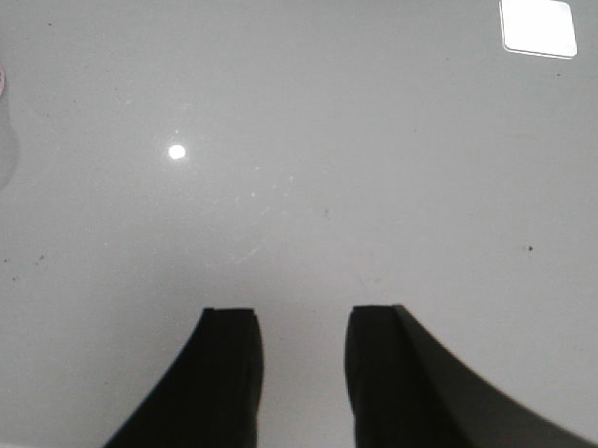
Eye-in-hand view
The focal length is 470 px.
[request] what depth is the surface at <327, 172> at
Measure in centimeters.
[reply] 36.6 cm from the camera.
[request] Range to the surface at <48, 73>? Measure in centimeters.
[reply] It's roughly 38.8 cm from the lens.
[request] Range to the surface at <352, 223>? Measure in centimeters.
[reply] It's about 35.1 cm away.
[request] How far away does the surface at <350, 87> sit from the point where this was shot? Measure in centimeters.
[reply] Its depth is about 40.1 cm.
